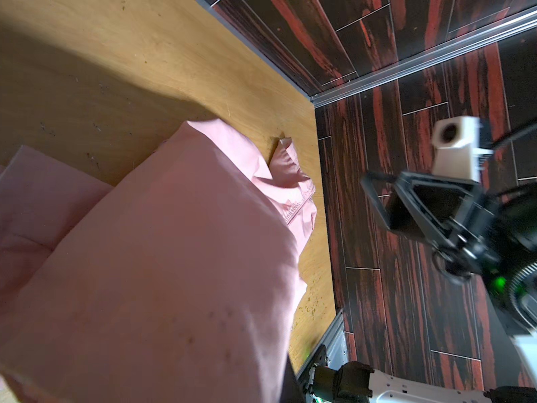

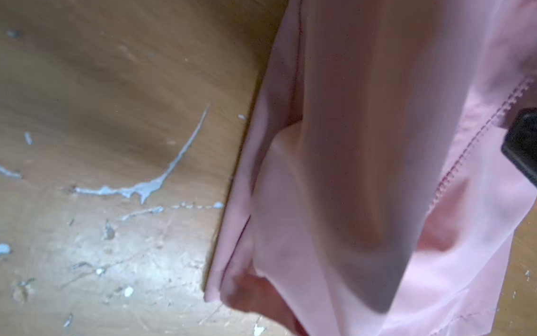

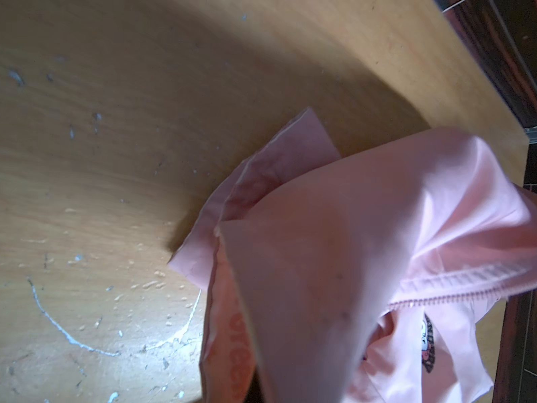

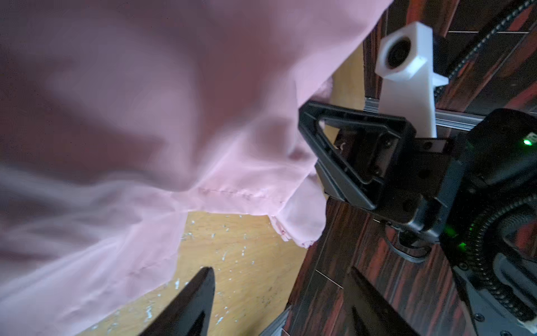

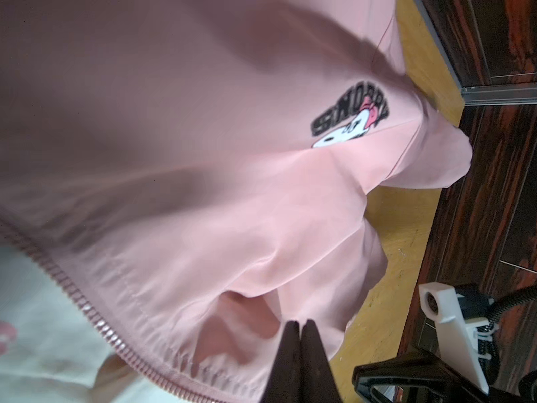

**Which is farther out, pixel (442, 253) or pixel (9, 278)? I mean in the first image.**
Pixel (442, 253), it's more distant.

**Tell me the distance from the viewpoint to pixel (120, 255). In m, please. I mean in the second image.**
About 0.148 m.

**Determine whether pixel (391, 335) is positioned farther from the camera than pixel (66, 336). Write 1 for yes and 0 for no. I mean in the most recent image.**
1

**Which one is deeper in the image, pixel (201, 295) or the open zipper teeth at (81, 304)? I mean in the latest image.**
Farther: pixel (201, 295)

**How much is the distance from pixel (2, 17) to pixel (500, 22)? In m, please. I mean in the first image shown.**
approx 0.924 m

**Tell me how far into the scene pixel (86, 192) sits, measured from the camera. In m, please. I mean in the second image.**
0.138 m from the camera.

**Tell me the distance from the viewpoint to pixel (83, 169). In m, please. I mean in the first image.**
0.219 m, roughly.

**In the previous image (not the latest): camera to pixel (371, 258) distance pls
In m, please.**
Depth: 0.581 m.

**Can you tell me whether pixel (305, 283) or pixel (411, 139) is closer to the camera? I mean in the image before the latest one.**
Pixel (411, 139) is nearer.

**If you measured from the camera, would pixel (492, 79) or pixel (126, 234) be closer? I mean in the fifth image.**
It's pixel (126, 234).

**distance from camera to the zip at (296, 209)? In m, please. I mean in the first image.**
The depth is 0.498 m.

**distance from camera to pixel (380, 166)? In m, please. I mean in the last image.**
It's about 0.181 m away.

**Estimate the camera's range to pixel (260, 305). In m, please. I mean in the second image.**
It's roughly 0.160 m from the lens.

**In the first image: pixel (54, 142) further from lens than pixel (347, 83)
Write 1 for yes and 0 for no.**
0

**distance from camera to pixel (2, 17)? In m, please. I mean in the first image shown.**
Pixel (2, 17) sits about 0.184 m away.

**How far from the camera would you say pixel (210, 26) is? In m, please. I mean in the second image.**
That's 0.134 m.

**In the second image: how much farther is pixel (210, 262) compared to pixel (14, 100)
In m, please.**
Around 0.038 m, I think.

